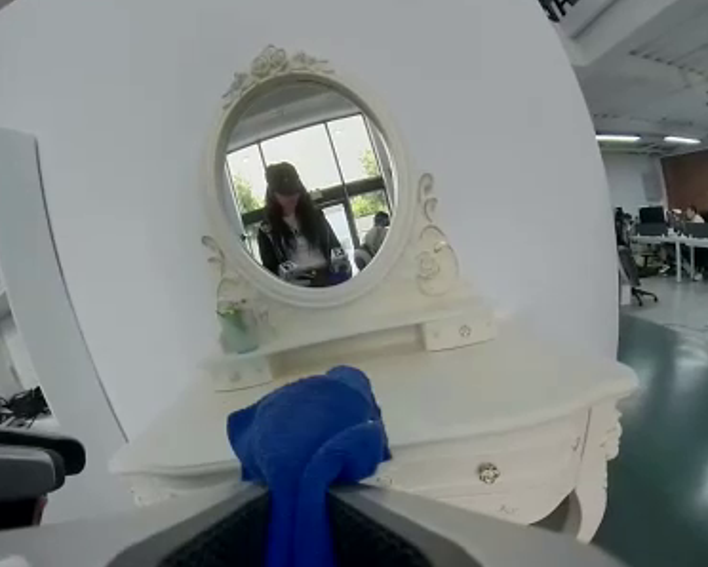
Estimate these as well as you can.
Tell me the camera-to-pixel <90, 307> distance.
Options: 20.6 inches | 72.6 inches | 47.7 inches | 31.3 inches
31.3 inches
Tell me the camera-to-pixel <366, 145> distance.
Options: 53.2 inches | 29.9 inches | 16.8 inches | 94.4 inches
29.9 inches
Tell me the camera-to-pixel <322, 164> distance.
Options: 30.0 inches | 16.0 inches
30.0 inches
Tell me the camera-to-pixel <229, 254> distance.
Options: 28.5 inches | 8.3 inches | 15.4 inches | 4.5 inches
28.5 inches
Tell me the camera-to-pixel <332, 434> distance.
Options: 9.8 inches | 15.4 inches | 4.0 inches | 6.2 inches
4.0 inches
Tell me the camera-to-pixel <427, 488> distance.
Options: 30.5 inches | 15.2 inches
15.2 inches
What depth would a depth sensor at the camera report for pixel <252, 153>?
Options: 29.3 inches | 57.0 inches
29.3 inches
